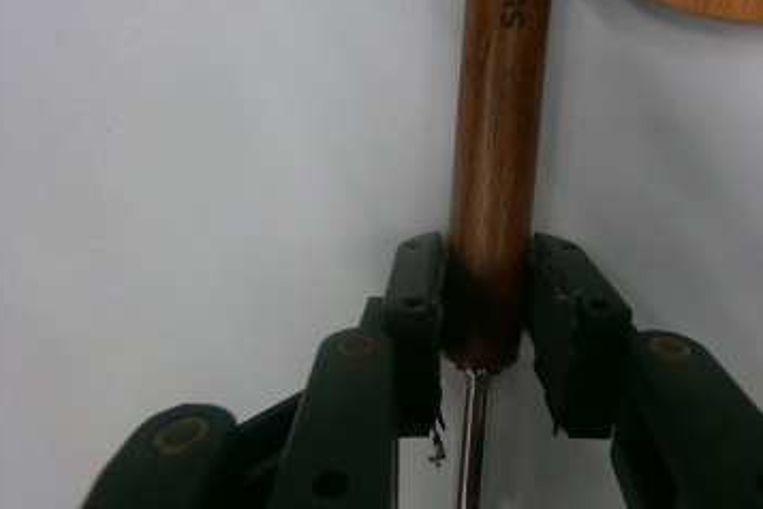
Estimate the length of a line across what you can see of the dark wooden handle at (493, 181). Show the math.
True size ≈ 1.5 cm
Endpoints: (455, 178), (533, 185)
Apparent size = √((533 - 455)² + (185 - 178)²) = 78 px
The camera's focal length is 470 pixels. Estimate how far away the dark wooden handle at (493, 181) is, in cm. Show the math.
Depth = focal length · true size / apparent size = 470 · 1.5 / 78 = 9.0 cm
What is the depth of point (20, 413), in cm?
11.8
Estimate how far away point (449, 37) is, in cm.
10.7
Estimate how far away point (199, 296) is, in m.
0.11
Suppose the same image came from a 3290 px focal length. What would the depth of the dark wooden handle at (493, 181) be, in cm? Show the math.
Depth = focal length · true size / apparent size = 3290 · 1.5 / 78 = 63.3 cm
